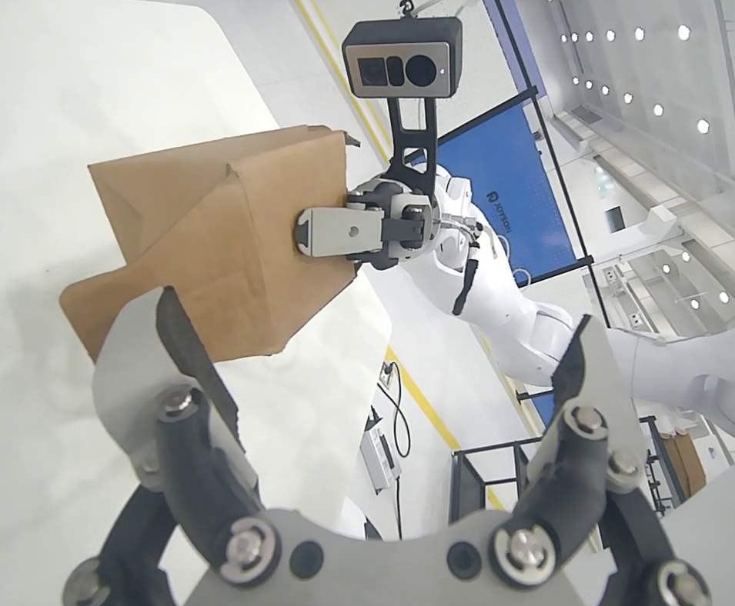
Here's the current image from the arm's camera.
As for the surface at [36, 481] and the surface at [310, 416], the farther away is the surface at [310, 416].
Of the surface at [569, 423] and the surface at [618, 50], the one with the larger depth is the surface at [618, 50].
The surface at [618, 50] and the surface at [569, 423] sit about 703.9 cm from each other.
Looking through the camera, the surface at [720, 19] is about 324.3 cm away.
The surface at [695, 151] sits 440.9 cm from the camera.
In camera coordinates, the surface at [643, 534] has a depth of 6.5 cm.
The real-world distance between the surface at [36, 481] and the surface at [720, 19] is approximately 578.1 cm.
